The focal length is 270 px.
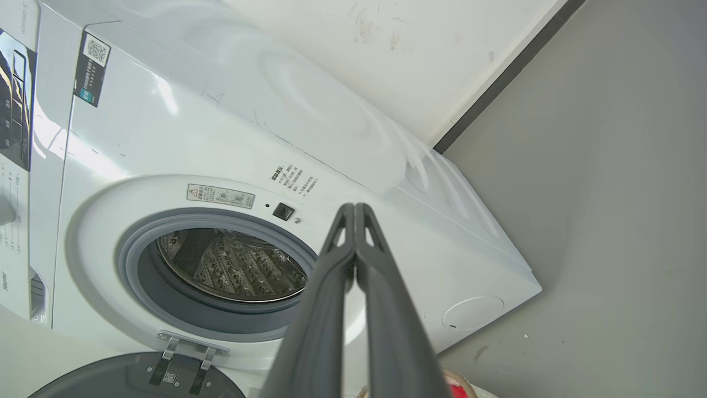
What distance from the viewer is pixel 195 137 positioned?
284 millimetres

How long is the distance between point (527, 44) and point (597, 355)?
793 mm

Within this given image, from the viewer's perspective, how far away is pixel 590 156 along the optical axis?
1.751 feet

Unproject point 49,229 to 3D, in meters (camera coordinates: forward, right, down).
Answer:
(0.349, -0.412, 0.046)

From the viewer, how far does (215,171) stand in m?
0.307

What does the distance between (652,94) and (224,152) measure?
0.739m

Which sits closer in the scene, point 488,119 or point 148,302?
point 148,302

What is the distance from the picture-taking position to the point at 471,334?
57.4 centimetres

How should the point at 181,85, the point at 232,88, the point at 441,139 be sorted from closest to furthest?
1. the point at 181,85
2. the point at 232,88
3. the point at 441,139

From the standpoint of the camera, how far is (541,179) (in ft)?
1.996

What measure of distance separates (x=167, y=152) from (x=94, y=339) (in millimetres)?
495

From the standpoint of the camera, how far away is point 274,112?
0.332 m

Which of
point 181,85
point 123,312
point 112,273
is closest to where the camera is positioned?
point 181,85

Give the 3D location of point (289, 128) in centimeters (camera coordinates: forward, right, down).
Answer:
(32.5, -7.5, -8.1)

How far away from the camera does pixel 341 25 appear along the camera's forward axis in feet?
2.527

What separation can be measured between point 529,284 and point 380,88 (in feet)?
2.227

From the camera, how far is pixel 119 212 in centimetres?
35.6

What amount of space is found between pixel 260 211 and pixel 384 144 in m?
0.286

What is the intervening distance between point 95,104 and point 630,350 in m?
0.726

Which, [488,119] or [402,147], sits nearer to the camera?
[402,147]

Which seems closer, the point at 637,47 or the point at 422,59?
the point at 637,47

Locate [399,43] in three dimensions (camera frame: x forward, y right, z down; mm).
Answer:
(795, 139, -449)

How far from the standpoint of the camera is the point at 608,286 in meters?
0.416
